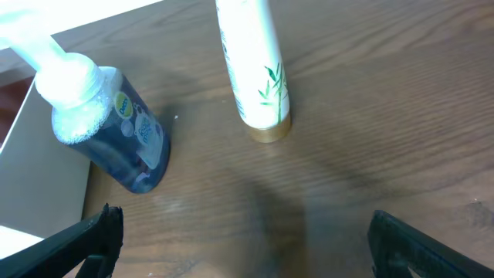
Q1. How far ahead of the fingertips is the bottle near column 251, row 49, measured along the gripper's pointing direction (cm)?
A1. 11.0

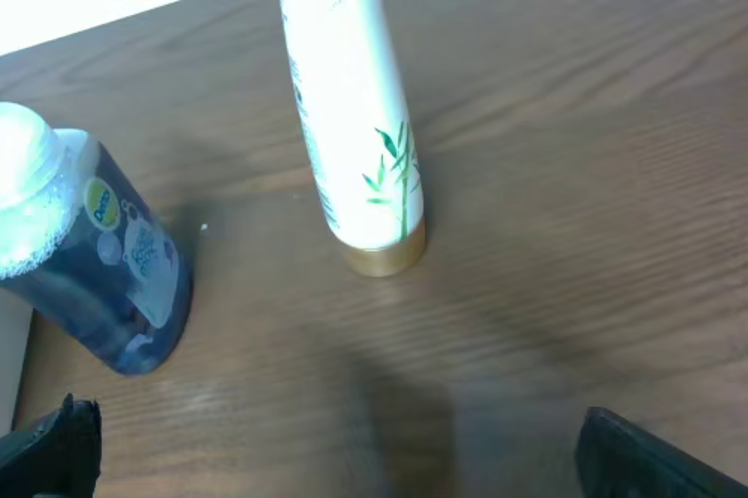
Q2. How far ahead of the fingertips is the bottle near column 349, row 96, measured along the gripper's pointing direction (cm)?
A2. 11.0

